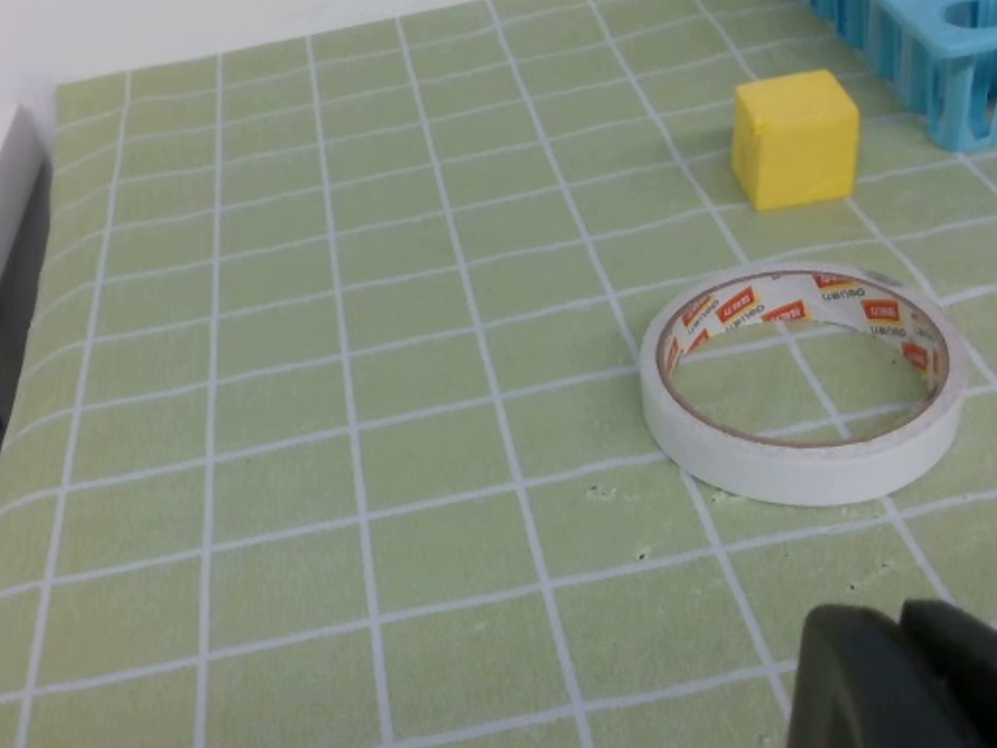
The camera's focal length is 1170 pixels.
Measure the width of the yellow cube from the image. (in inches)
Answer:
1.9 in
